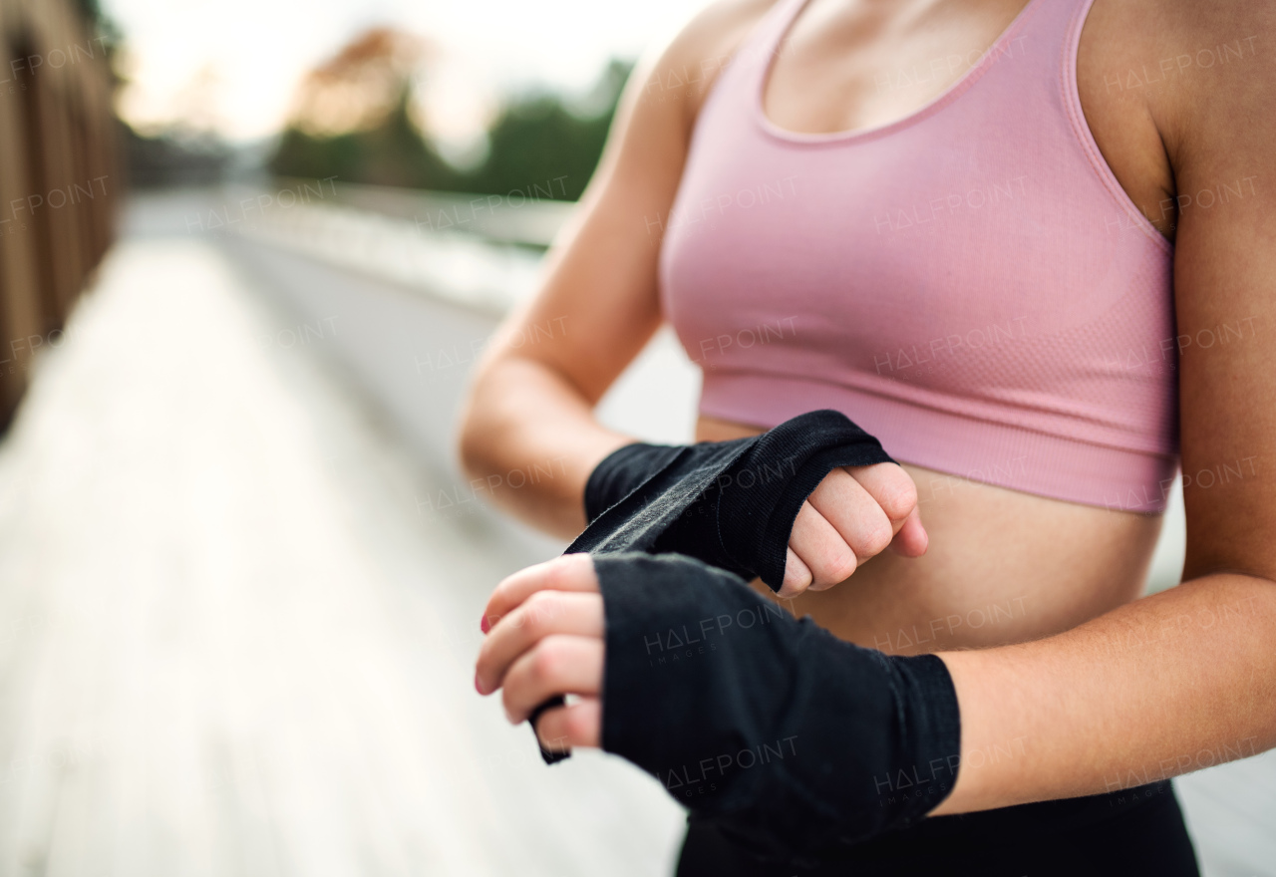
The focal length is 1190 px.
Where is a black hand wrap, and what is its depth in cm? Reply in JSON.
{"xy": [769, 712], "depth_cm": 47.7}
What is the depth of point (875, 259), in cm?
61.7
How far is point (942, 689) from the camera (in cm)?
49.8
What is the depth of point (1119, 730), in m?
0.517
